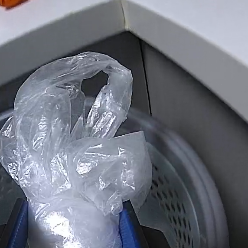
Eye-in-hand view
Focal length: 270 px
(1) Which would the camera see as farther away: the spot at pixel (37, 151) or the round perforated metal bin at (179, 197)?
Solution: The round perforated metal bin at (179, 197) is further.
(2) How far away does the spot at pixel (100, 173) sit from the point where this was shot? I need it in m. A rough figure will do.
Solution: The depth is 0.12 m.
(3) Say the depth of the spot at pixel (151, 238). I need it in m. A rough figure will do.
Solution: 0.09 m or so.
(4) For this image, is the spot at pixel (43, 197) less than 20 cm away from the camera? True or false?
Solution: True.
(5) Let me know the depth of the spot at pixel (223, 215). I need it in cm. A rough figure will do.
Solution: About 15 cm from the camera.
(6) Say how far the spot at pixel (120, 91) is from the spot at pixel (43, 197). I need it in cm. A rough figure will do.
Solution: Looks like 7 cm.
